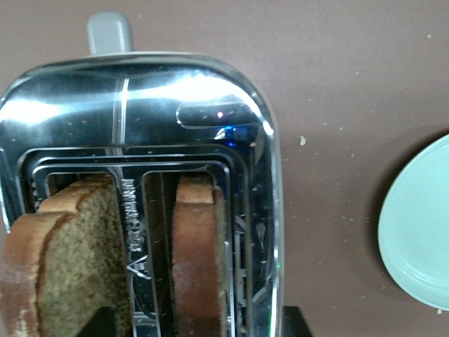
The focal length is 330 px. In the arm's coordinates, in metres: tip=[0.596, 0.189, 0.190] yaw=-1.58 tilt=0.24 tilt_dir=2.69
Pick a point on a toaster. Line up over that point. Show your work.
Toaster: at (143, 118)
Where the gripper would land: (199, 316)
Gap right in the image ≈ -0.024 m
Gap up in the image ≈ 0.097 m
Image right, in the arm's axes = (cos(yaw), sin(yaw)) = (cos(-1.58), sin(-1.58)) = (-0.009, -1.000)
Image up, in the arm's axes = (-sin(yaw), cos(yaw)) = (1.000, -0.009)
Move = gap right * image right + gap up * image up = -0.024 * (-0.009, -1.000) + 0.097 * (1.000, -0.009) = (0.097, 0.023) m
New position = tip + move = (0.596, 0.189) + (0.097, 0.023) = (0.693, 0.212) m
Distance to move = sqrt(0.097^2 + 0.023^2) = 0.100 m
Already lined up (within 0.02 m)? 0.100 >= 0.02, so no
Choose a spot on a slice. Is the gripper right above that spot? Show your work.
Slice: at (62, 269)
Where the gripper would land: (199, 316)
Gap right in the image ≈ -0.062 m
Gap up in the image ≈ 0.029 m
Image right, in the arm's axes = (cos(yaw), sin(yaw)) = (cos(-1.58), sin(-1.58)) = (-0.009, -1.000)
Image up, in the arm's axes = (-sin(yaw), cos(yaw)) = (1.000, -0.009)
Move = gap right * image right + gap up * image up = -0.062 * (-0.009, -1.000) + 0.029 * (1.000, -0.009) = (0.030, 0.062) m
New position = tip + move = (0.596, 0.189) + (0.030, 0.062) = (0.626, 0.251) m
Distance to move = sqrt(0.030^2 + 0.062^2) = 0.069 m
Lined up (within 0.02 m)? 0.069 >= 0.02, so no
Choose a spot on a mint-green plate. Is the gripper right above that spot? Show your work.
Mint-green plate: at (433, 215)
Where the gripper would land: (199, 316)
Gap right in the image ≈ 0.210 m
Gap up in the image ≈ -0.017 m (measured parallel to the ground, though from here the point appears above the landing spot)
Image right, in the arm's axes = (cos(yaw), sin(yaw)) = (cos(-1.58), sin(-1.58)) = (-0.009, -1.000)
Image up, in the arm's axes = (-sin(yaw), cos(yaw)) = (1.000, -0.009)
Move = gap right * image right + gap up * image up = 0.210 * (-0.009, -1.000) + (-0.017) * (1.000, -0.009) = (-0.019, -0.210) m
New position = tip + move = (0.596, 0.189) + (-0.019, -0.210) = (0.577, -0.021) m
Distance to move = sqrt((-0.019)^2 + (-0.210)^2) = 0.211 m
Lined up (within 0.02 m)? 0.211 >= 0.02, so no
